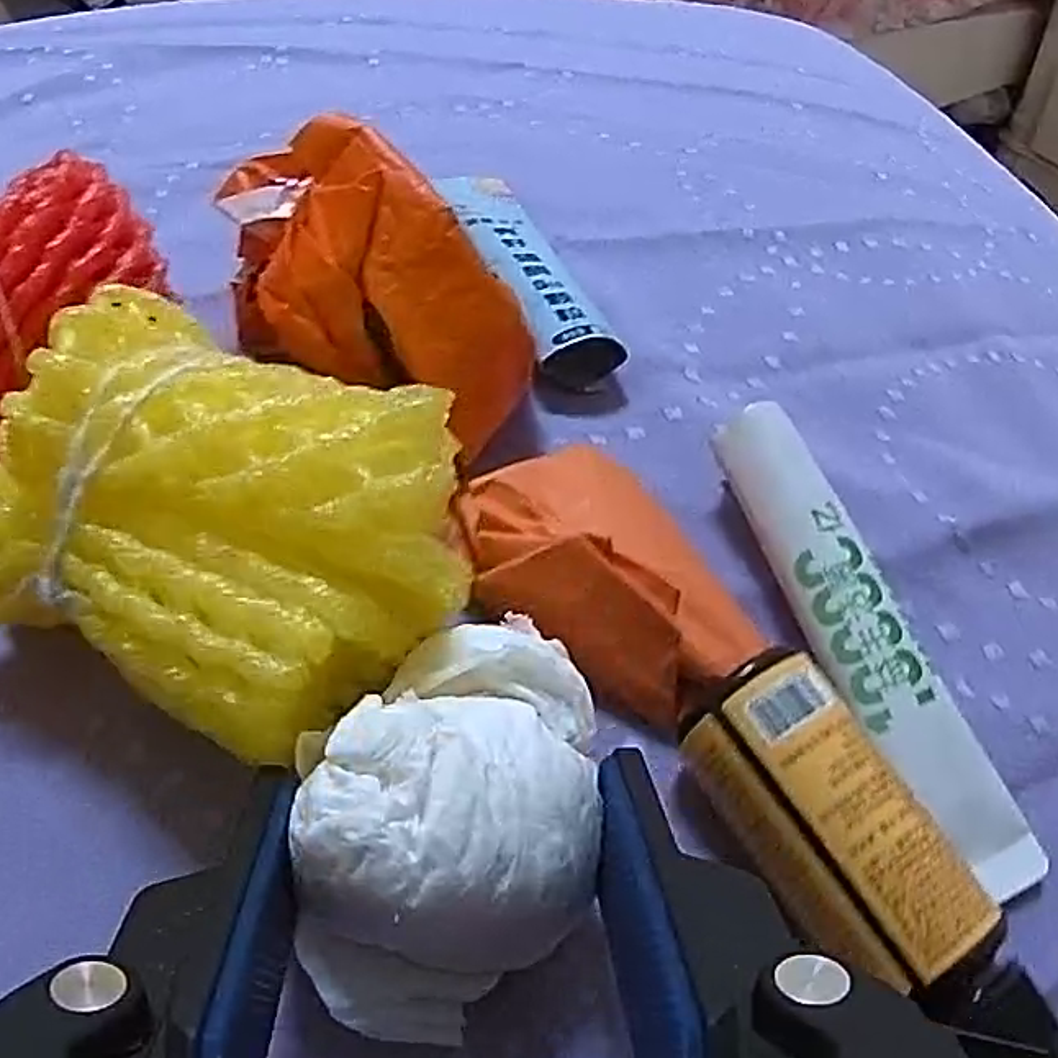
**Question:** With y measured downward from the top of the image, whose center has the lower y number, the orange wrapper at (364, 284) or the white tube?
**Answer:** the orange wrapper

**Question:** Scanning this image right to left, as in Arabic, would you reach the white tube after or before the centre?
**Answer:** before

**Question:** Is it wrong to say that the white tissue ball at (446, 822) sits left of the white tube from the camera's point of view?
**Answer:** no

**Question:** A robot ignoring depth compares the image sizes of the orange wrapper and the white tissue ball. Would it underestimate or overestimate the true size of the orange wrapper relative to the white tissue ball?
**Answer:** underestimate

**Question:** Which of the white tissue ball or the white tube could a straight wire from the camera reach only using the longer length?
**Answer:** the white tube

